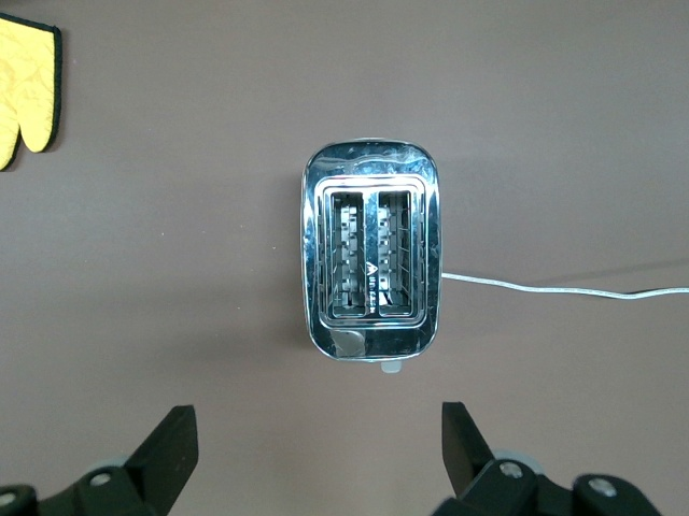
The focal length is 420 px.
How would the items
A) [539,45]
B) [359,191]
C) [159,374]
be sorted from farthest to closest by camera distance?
[159,374]
[539,45]
[359,191]

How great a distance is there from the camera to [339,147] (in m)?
0.45

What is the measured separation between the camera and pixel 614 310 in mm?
651

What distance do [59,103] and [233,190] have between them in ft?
0.94

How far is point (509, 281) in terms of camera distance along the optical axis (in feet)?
2.12

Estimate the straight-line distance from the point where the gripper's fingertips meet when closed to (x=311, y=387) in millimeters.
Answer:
523

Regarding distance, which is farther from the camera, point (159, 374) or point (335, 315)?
point (159, 374)

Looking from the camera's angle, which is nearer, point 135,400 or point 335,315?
point 335,315

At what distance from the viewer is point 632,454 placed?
67.3 cm

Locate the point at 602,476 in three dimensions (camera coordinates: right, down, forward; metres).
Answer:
(0.062, 0.053, 0.101)

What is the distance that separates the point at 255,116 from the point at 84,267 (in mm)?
354

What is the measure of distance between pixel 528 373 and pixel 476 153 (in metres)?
0.36

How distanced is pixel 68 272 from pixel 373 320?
1.632 feet

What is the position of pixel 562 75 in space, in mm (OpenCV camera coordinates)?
(322, -275, 617)

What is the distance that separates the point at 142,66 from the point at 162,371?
47.0 cm

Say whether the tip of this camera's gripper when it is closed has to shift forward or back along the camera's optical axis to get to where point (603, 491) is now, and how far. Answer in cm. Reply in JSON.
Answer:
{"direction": "back", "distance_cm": 7.1}

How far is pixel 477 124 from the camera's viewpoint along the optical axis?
2.049 ft

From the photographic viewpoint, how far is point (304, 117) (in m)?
0.62

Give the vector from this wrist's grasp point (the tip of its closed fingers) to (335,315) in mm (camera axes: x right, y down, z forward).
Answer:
(-2, 3, 307)

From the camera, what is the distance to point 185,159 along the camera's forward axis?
2.063 ft

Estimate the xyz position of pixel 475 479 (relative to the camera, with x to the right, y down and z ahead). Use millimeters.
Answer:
(35, 60, 112)

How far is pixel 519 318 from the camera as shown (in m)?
0.65

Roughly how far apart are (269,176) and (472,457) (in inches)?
22.36

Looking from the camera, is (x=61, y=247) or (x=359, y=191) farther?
(x=61, y=247)

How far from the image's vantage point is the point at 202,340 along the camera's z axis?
2.150 feet

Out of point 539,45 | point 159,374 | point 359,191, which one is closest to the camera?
point 359,191

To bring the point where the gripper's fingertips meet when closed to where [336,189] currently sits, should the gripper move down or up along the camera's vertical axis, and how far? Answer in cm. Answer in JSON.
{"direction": "up", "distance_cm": 13.6}
